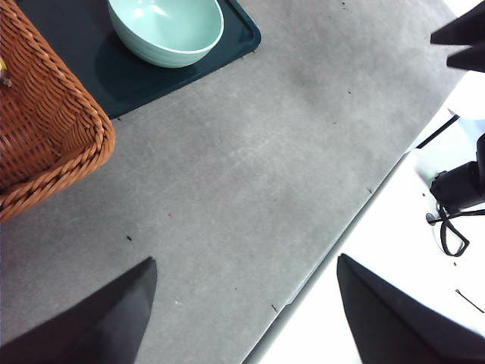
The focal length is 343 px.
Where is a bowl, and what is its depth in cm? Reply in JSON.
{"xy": [167, 31], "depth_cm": 41.4}
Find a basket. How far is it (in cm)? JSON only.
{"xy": [45, 137], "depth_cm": 30.2}
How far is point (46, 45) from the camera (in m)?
0.276
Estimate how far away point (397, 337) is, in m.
0.081
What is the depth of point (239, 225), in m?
0.365
